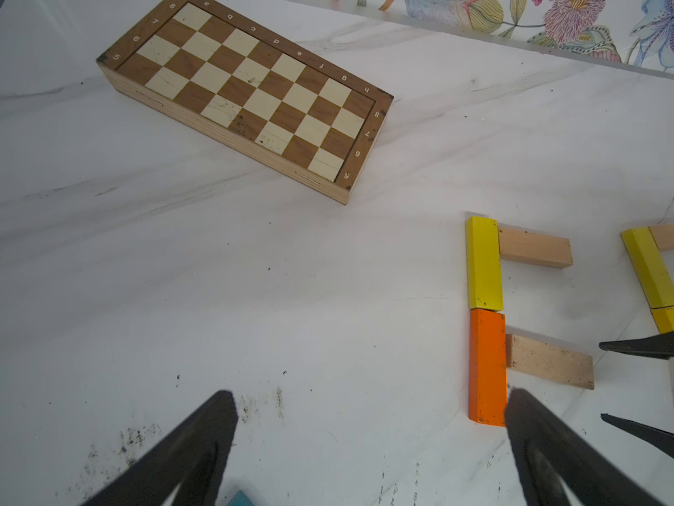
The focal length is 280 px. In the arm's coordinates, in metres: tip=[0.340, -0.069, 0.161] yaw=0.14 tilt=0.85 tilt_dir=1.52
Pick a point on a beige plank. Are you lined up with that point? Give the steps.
Beige plank: pixel (551, 362)
Spot straight below the gripper: (334, 380)
Gap right in the image ≈ 0.200 m
Gap up in the image ≈ 0.011 m
Image right, in the arm's axes = (cos(yaw), sin(yaw)) = (cos(0.14), sin(0.14)) = (0.990, 0.140)
Image up, in the arm's axes = (-sin(yaw), cos(yaw)) = (-0.140, 0.990)
Move = gap right · image right + gap up · image up = 0.200 · (0.990, 0.140) + 0.011 · (-0.140, 0.990) = (0.196, 0.039) m
New position = tip + move = (0.340, -0.069) + (0.196, 0.039) = (0.536, -0.030) m
Length of the move = √(0.196² + 0.039²) = 0.200 m
Lined up (within 0.02 m)? 0.200 ≥ 0.02, so no
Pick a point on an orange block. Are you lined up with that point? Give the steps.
Orange block: pixel (487, 331)
Spot straight below the gripper: (334, 380)
Gap right in the image ≈ 0.137 m
Gap up in the image ≈ 0.037 m
Image right, in the arm's axes = (cos(yaw), sin(yaw)) = (cos(0.14), sin(0.14)) = (0.990, 0.140)
Image up, in the arm's axes = (-sin(yaw), cos(yaw)) = (-0.140, 0.990)
Move = gap right · image right + gap up · image up = 0.137 · (0.990, 0.140) + 0.037 · (-0.140, 0.990) = (0.130, 0.056) m
New position = tip + move = (0.340, -0.069) + (0.130, 0.056) = (0.470, -0.013) m
Length of the move = √(0.130² + 0.056²) = 0.142 m
Lined up (within 0.02 m)? 0.142 ≥ 0.02, so no
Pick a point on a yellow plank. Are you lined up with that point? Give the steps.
Yellow plank: pixel (672, 318)
Spot straight below the gripper: (334, 380)
Gap right in the image ≈ 0.367 m
Gap up in the image ≈ 0.052 m
Image right, in the arm's axes = (cos(yaw), sin(yaw)) = (cos(0.14), sin(0.14)) = (0.990, 0.140)
Image up, in the arm's axes = (-sin(yaw), cos(yaw)) = (-0.140, 0.990)
Move = gap right · image right + gap up · image up = 0.367 · (0.990, 0.140) + 0.052 · (-0.140, 0.990) = (0.356, 0.103) m
New position = tip + move = (0.340, -0.069) + (0.356, 0.103) = (0.696, 0.034) m
Length of the move = √(0.356² + 0.103²) = 0.371 m
Lined up (within 0.02 m)? 0.371 ≥ 0.02, so no
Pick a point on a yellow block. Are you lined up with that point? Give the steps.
Yellow block: pixel (484, 273)
Spot straight below the gripper: (334, 380)
Gap right in the image ≈ 0.141 m
Gap up in the image ≈ 0.088 m
Image right, in the arm's axes = (cos(yaw), sin(yaw)) = (cos(0.14), sin(0.14)) = (0.990, 0.140)
Image up, in the arm's axes = (-sin(yaw), cos(yaw)) = (-0.140, 0.990)
Move = gap right · image right + gap up · image up = 0.141 · (0.990, 0.140) + 0.088 · (-0.140, 0.990) = (0.127, 0.107) m
New position = tip + move = (0.340, -0.069) + (0.127, 0.107) = (0.467, 0.038) m
Length of the move = √(0.127² + 0.107²) = 0.166 m
Lined up (within 0.02 m)? 0.166 ≥ 0.02, so no
